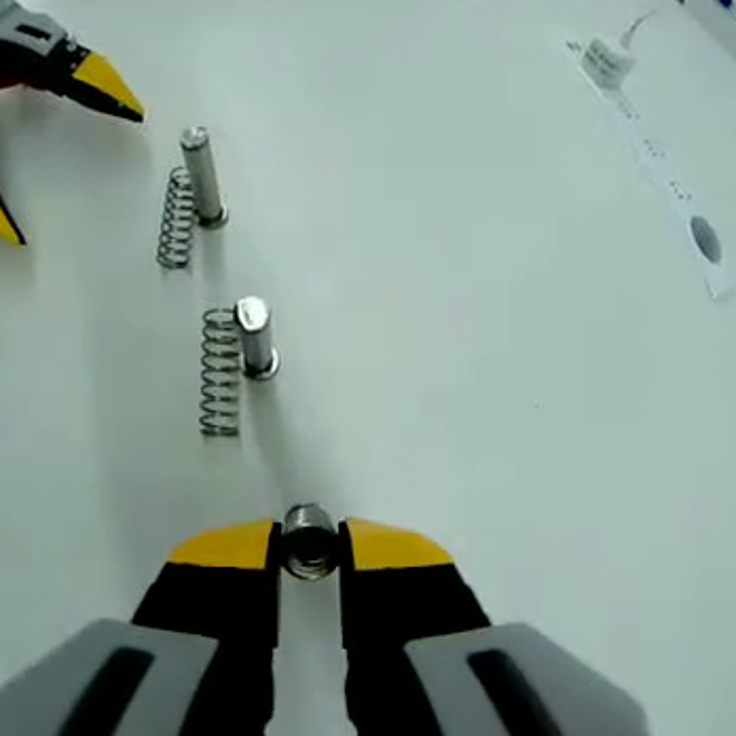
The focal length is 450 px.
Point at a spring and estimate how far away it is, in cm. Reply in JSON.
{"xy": [221, 347], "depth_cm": 18.8}
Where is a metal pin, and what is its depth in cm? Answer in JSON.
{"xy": [197, 153], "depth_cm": 16.2}
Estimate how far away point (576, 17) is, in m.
0.342
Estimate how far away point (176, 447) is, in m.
0.171
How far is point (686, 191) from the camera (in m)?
0.258
